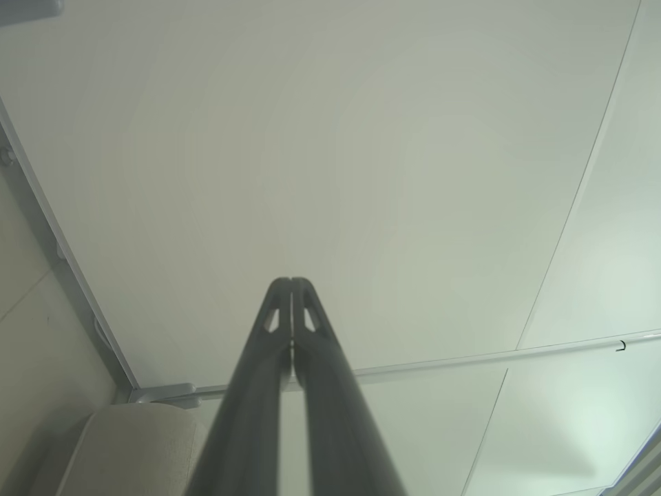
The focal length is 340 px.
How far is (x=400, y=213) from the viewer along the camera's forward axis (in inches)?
28.09

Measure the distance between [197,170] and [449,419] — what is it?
104.7 cm

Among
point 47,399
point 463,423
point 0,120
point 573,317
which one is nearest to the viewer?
point 0,120

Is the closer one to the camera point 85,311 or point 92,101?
point 92,101

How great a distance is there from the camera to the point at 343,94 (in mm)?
571

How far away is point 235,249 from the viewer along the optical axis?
0.72m

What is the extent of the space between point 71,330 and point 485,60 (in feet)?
3.36

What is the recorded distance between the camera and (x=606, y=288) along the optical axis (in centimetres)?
87.7

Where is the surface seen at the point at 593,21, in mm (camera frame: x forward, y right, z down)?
(548, 424, -365)

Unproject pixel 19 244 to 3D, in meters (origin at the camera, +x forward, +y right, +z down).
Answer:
(0.594, -0.618, -0.005)

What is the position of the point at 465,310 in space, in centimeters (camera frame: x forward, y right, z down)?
(86.8, 33.0, 15.3)

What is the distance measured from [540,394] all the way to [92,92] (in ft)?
4.49

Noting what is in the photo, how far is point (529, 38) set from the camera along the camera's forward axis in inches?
21.77

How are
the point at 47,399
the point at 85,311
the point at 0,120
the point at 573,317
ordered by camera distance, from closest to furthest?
the point at 0,120 < the point at 47,399 < the point at 85,311 < the point at 573,317

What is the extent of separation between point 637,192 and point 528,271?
0.26m

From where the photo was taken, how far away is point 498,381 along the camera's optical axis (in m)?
1.02

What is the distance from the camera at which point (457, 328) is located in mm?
901

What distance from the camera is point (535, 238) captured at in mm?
767

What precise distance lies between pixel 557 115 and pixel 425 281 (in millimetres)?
412

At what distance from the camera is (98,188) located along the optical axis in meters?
0.60

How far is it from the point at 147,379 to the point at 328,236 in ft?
2.27

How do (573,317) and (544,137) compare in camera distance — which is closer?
(544,137)

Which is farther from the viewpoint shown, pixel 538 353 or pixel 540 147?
pixel 538 353
